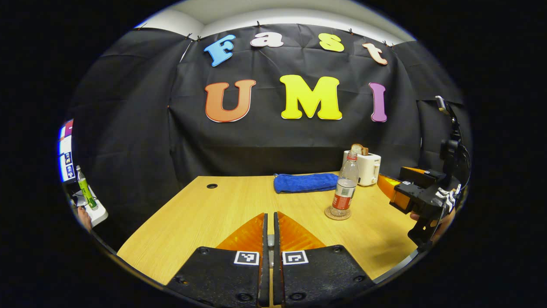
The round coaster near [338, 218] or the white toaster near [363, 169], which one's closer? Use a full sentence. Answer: Measured from the camera, the closer of the white toaster near [363, 169] and the round coaster near [338, 218] is the round coaster.
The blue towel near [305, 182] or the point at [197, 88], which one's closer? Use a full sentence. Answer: Measured from the camera, the closer of the point at [197, 88] and the blue towel near [305, 182] is the blue towel near [305, 182].
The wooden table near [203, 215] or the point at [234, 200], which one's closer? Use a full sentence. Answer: Measured from the camera, the closer of the point at [234, 200] and the wooden table near [203, 215] is the wooden table near [203, 215].
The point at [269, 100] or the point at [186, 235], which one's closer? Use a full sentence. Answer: Measured from the camera, the closer of the point at [186, 235] and the point at [269, 100] is the point at [186, 235].
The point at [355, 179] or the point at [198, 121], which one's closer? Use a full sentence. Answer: Measured from the camera, the closer of the point at [198, 121] and the point at [355, 179] is the point at [355, 179].
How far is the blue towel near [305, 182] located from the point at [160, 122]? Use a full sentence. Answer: The real-world distance between the blue towel near [305, 182] and the point at [160, 122] is approximately 87.4 centimeters.
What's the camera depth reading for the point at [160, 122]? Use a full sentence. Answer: The depth at the point at [160, 122] is 60.0 centimeters.
